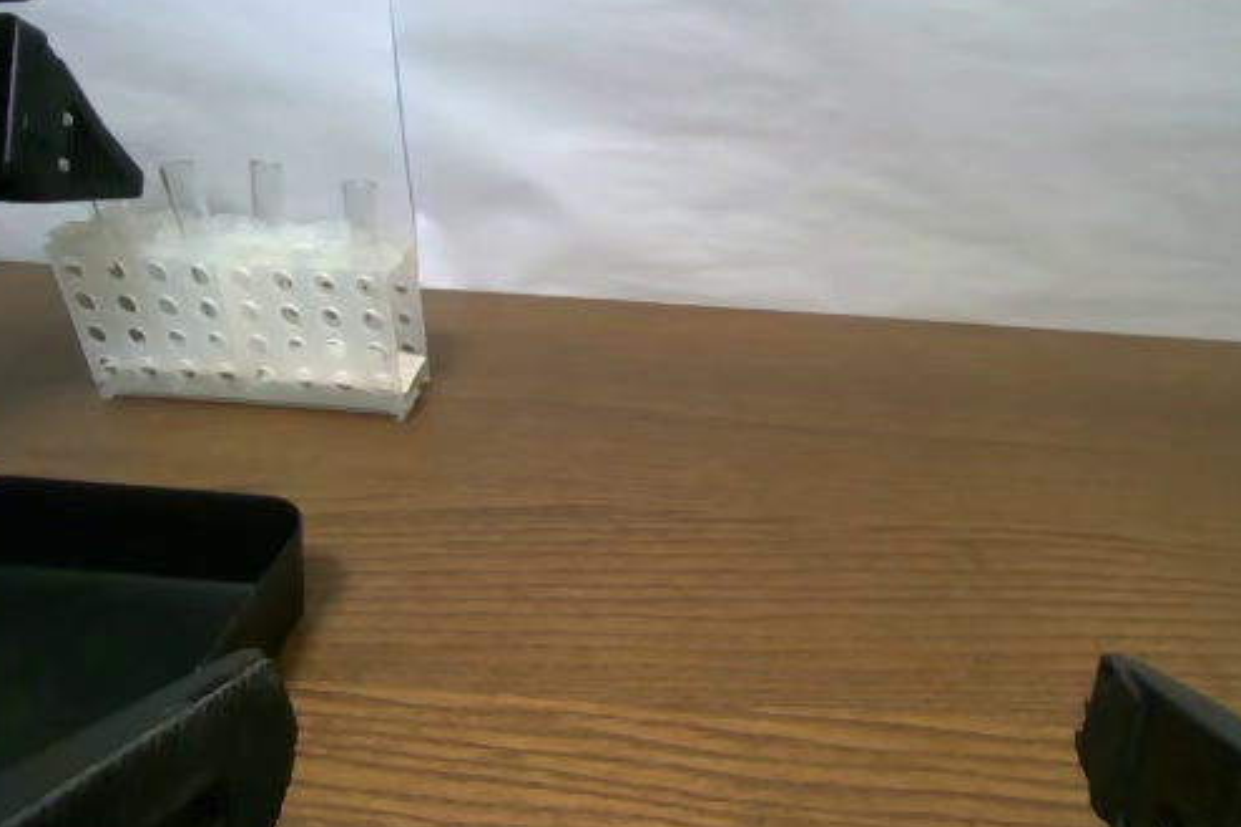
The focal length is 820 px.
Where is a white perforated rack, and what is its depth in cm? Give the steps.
Pixel: (249, 310)
Endpoints: (65, 298), (423, 323)
Span in pixels = √((423 − 65)² + (323 − 298)²) = 359 px
Actual span ≈ 18.5 cm
Distance = focal length × actual span / span in pixels = 820 × 18.5 / 359 = 42.3 cm
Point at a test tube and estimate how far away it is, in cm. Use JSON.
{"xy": [267, 169], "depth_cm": 56.6}
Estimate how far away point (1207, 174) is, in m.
0.561
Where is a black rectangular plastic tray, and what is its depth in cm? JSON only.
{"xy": [71, 586], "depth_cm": 33.2}
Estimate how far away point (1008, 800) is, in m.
0.282
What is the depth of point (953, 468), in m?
0.457
